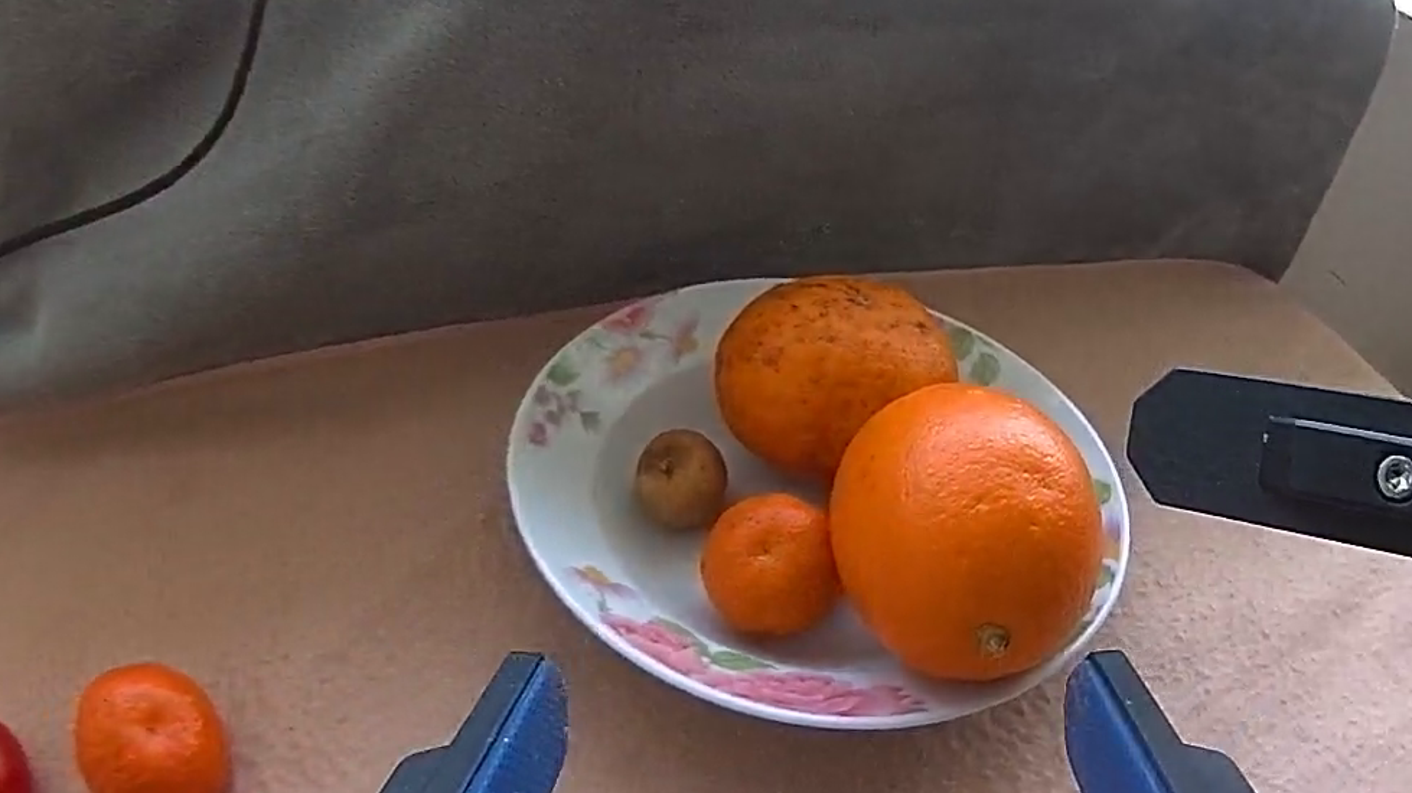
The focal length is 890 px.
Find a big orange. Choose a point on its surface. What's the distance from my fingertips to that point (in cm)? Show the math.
Where the fingertips would meet: pixel (815, 664), depth ~ 13.1 cm
Big orange: pixel (965, 506), depth ~ 18.1 cm
Ahead = object depth - fingertip depth = 18.1 - 13.1 = 5.0 cm
Right of the fingertips ~ 3.1 cm
Down from the fingertips ~ -2.0 cm
Straight-line distance = sqrt(ahead**2 + right**2 + down**2) = sqrt(5.0**2 + 3.1**2 + (-2.0)**2) = 6.2 cm
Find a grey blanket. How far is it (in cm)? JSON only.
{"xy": [573, 51], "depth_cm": 23.5}
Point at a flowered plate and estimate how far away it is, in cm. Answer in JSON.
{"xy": [636, 377], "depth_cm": 28.1}
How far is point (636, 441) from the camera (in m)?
0.267
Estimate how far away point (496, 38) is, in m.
0.223
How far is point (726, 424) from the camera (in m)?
0.283
